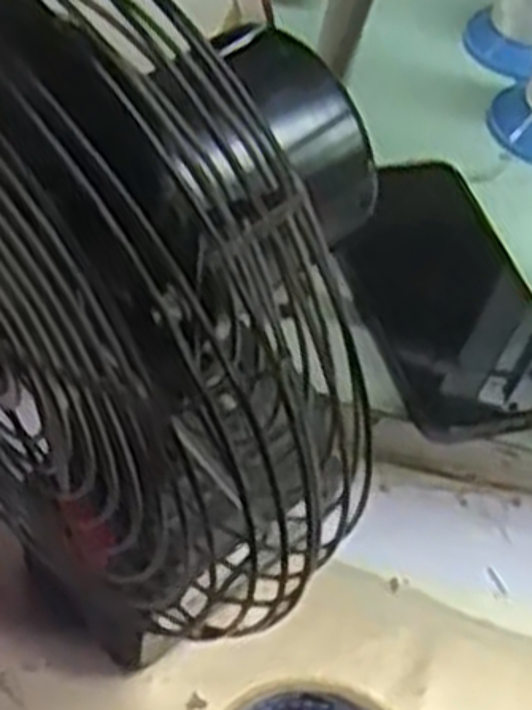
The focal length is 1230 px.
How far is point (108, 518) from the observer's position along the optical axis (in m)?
0.386

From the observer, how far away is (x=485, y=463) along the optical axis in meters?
0.536

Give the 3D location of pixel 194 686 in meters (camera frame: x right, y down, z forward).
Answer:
(-0.027, 0.126, 0.469)

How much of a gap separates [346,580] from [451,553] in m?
0.048

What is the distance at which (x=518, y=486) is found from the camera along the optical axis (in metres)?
0.542

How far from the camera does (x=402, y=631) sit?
49.8cm

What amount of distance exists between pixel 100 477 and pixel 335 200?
0.368ft

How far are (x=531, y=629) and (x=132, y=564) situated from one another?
194mm

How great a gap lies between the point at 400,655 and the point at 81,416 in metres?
0.191

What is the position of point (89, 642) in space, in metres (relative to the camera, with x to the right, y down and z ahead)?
(-0.068, 0.110, 0.472)

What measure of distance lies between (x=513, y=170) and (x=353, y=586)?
25.8 cm

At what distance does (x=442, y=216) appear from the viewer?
1.016 metres

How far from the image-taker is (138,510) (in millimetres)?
379

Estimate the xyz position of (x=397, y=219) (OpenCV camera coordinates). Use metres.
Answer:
(0.109, -0.112, 1.022)

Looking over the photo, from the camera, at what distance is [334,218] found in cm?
35.6

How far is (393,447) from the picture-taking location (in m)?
0.533

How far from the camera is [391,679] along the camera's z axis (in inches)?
19.05
